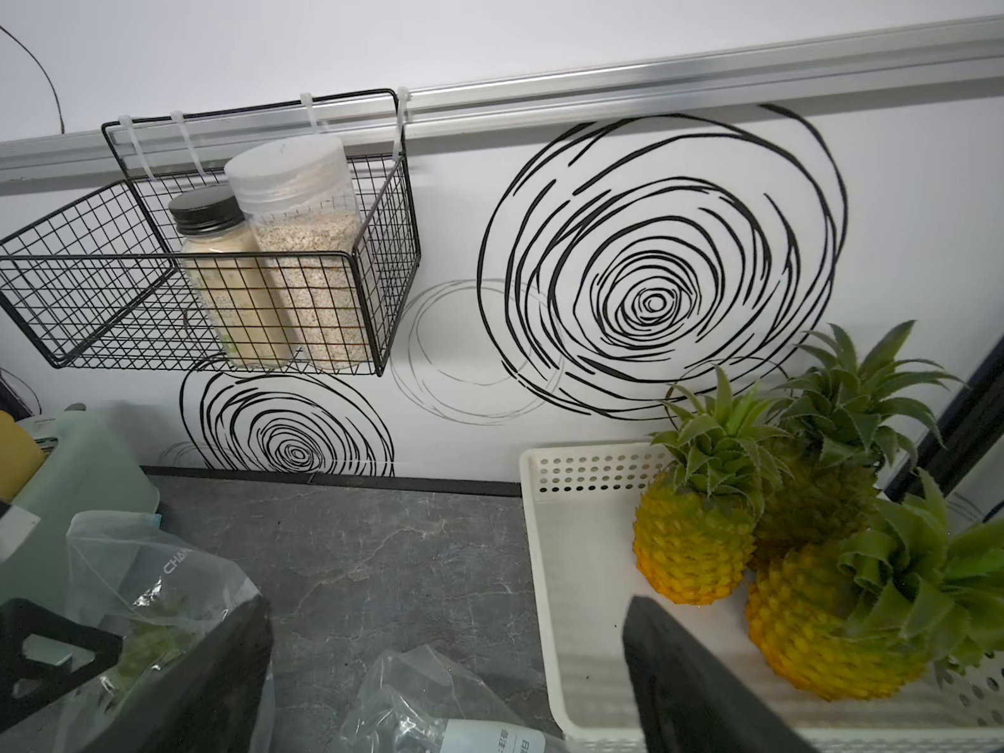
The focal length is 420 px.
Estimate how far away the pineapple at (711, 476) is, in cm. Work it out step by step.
Physical span ≈ 19.6 cm
Edge pixels: (677, 602), (734, 397)
Span in the image = √((734 - 677)² + (602 - 397)²) = 213 px
Distance = focal length × physical span / span in the image = 420 × 19.6 / 213 = 38.6 cm
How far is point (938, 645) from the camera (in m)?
0.23
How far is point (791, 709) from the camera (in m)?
0.35
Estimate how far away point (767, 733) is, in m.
0.06
